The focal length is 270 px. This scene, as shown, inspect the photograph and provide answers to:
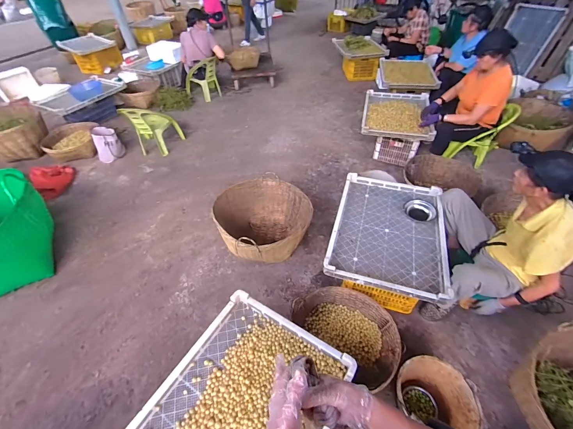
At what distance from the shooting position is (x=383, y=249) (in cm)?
142.3

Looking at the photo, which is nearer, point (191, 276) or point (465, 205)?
point (465, 205)

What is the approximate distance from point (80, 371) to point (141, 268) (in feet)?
1.891

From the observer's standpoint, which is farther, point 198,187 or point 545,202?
point 198,187

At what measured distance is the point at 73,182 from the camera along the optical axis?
2.158 metres

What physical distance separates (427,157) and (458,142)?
0.250 metres

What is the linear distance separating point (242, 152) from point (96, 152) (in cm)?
122.8

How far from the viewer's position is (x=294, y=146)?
2.570 metres

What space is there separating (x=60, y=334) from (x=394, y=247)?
1766mm

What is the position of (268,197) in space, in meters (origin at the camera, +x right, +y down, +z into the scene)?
(-0.125, -0.119, 1.870)

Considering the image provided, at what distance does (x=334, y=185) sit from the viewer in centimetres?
218.7

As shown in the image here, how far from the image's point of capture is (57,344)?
4.409 feet

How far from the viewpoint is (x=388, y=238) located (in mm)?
1474

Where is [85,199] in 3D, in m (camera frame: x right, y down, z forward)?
(-1.514, -0.113, 2.050)

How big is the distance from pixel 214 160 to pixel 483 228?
6.810ft

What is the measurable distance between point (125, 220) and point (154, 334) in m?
0.913

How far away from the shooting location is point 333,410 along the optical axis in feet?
1.559

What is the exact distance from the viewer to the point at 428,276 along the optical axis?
1.298 meters

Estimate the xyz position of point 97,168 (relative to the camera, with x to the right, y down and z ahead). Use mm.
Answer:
(-1603, -393, 2309)

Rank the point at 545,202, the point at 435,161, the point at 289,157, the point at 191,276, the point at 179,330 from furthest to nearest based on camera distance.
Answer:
1. the point at 289,157
2. the point at 435,161
3. the point at 191,276
4. the point at 179,330
5. the point at 545,202

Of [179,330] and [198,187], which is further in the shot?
[198,187]

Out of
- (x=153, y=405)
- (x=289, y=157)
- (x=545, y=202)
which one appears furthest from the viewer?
(x=289, y=157)

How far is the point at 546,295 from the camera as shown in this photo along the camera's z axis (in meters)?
1.292
